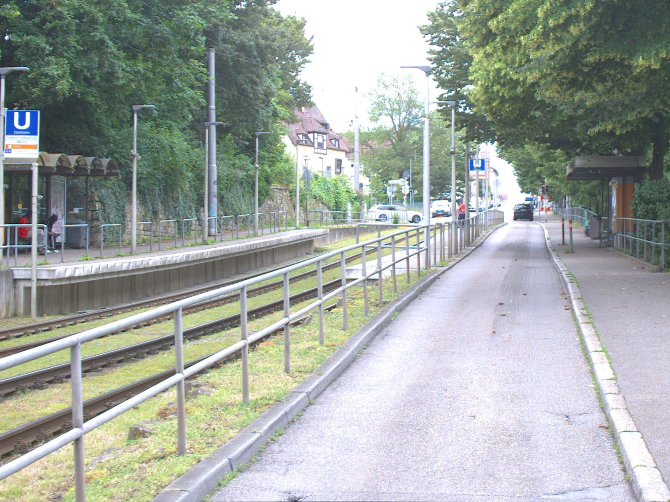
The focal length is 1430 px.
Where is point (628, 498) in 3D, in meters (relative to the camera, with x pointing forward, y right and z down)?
(8.09, 1.65, 1.39)

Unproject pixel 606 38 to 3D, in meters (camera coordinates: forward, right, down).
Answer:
(19.91, 3.77, -2.93)

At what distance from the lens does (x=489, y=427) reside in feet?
34.1

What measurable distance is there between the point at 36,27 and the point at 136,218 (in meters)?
9.46

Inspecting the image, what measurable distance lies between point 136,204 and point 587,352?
3360 centimetres

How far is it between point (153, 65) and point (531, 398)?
107 ft

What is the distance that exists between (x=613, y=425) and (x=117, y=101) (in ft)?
109

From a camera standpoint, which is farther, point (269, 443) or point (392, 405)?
point (392, 405)

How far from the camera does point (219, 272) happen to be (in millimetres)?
46343

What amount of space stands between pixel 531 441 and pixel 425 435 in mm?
799

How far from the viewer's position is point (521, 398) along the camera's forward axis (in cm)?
1191

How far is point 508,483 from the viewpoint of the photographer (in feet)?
27.4

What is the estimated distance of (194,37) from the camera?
1769 inches

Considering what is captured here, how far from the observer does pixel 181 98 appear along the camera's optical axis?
183 feet

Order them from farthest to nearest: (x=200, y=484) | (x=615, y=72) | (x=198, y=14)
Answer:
(x=198, y=14) > (x=615, y=72) > (x=200, y=484)

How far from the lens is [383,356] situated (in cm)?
1531

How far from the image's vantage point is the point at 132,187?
156 feet

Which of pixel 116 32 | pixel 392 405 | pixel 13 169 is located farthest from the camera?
pixel 116 32

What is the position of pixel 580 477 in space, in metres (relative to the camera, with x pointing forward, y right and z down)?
(8.65, 1.48, 1.36)

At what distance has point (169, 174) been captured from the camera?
48.6 m

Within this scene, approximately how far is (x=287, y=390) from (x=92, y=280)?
19.9 meters

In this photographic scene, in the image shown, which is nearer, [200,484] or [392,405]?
[200,484]

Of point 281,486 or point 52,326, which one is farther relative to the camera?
point 52,326
